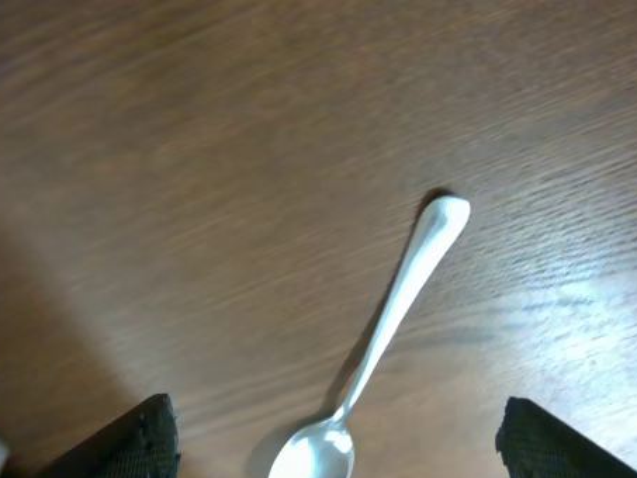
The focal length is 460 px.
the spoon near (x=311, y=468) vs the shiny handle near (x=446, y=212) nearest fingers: the shiny handle
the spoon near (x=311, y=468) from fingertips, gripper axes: left 1.4 cm, down 13.2 cm, forward 9.8 cm
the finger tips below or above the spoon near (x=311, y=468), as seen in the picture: above
